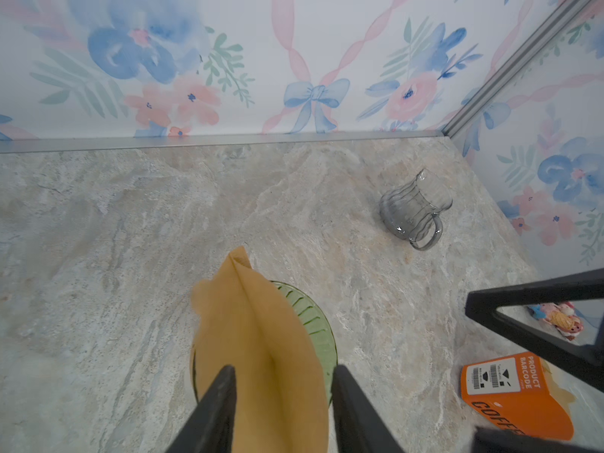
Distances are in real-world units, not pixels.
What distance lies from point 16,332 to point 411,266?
565mm

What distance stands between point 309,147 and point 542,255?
645 mm

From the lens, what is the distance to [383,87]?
1.906 feet

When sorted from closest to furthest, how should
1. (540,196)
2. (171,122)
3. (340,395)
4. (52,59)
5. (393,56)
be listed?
(340,395)
(52,59)
(171,122)
(393,56)
(540,196)

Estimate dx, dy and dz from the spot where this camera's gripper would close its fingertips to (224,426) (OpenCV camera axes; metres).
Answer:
(-0.017, 0.004, -0.019)

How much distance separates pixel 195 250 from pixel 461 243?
542mm

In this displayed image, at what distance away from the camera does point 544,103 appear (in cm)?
63.9

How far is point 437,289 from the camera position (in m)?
0.49

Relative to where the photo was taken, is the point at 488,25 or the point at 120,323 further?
the point at 488,25

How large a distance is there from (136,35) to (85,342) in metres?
0.36

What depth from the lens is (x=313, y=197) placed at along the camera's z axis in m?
0.48

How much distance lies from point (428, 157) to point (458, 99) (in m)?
0.19

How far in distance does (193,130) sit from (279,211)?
22.0cm

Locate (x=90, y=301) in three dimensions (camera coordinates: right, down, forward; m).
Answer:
(-0.253, 0.084, 0.286)

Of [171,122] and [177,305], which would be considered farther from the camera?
[171,122]

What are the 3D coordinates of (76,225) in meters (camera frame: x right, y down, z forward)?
(-0.299, -0.002, 0.318)

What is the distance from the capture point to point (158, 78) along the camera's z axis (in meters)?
0.37

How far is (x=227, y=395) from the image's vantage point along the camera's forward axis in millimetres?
76

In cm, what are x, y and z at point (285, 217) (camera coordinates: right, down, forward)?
(-3.0, -1.4, 44.2)

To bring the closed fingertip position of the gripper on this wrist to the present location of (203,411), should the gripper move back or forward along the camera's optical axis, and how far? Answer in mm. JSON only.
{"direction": "back", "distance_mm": 26}

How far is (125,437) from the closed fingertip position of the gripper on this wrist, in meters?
0.28

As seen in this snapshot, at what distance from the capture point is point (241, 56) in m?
0.40

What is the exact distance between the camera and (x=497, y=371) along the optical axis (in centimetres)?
37.2

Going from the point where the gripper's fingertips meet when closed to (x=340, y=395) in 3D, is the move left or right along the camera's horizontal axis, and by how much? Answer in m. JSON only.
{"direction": "right", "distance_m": 0.018}

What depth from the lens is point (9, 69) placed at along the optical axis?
0.29 m

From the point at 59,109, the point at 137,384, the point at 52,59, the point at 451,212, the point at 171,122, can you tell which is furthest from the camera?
the point at 451,212
